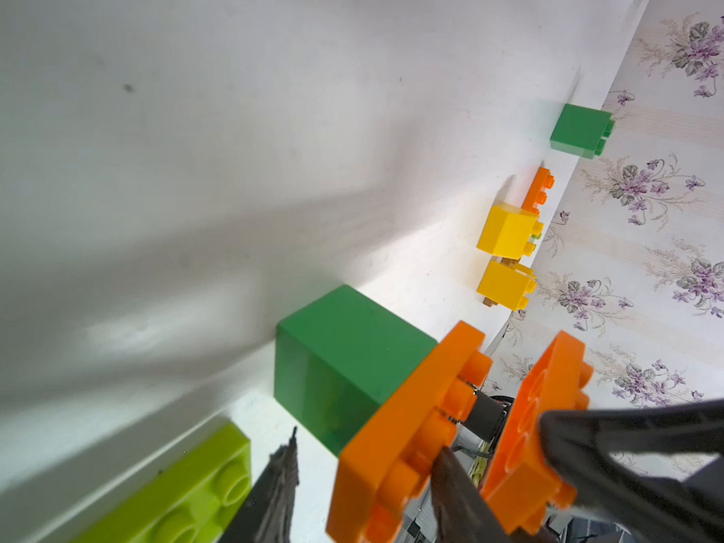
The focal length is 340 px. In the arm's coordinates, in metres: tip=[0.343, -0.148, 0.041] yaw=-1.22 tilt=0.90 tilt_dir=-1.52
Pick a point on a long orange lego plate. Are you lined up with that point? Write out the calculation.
Long orange lego plate: pixel (389, 445)
Spot straight below the gripper: (325, 427)
Gap right in the image ≈ -0.001 m
Gap up in the image ≈ 0.023 m (measured in the arm's xy plane; from this camera angle, the point appears below the landing spot)
Image right, in the arm's axes = (cos(yaw), sin(yaw)) = (cos(-1.22), sin(-1.22)) = (0.344, -0.939)
Image up, in the arm's axes = (-sin(yaw), cos(yaw)) = (0.939, 0.344)
Move = gap right × image right + gap up × image up = -0.001 × (0.344, -0.939) + 0.023 × (0.939, 0.344) = (0.021, 0.009) m
Goal = tip + move = (0.343, -0.148) + (0.021, 0.009) = (0.364, -0.139) m
Distance to move = √(0.021² + 0.009²) = 0.023 m
Lined up (within 0.02 m)? 0.023 ≥ 0.02, so no
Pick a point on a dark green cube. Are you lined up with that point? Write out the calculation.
Dark green cube: pixel (346, 359)
Spot straight below the gripper: (325, 427)
Gap right in the image ≈ 0.011 m
Gap up in the image ≈ 0.021 m
Image right, in the arm's axes = (cos(yaw), sin(yaw)) = (cos(-1.22), sin(-1.22)) = (0.344, -0.939)
Image up, in the arm's axes = (-sin(yaw), cos(yaw)) = (0.939, 0.344)
Move = gap right × image right + gap up × image up = 0.011 × (0.344, -0.939) + 0.021 × (0.939, 0.344) = (0.024, -0.003) m
Goal = tip + move = (0.343, -0.148) + (0.024, -0.003) = (0.367, -0.151) m
Distance to move = √(0.024² + (-0.003)²) = 0.024 m
Lined up (within 0.02 m)? 0.024 ≥ 0.02, so no
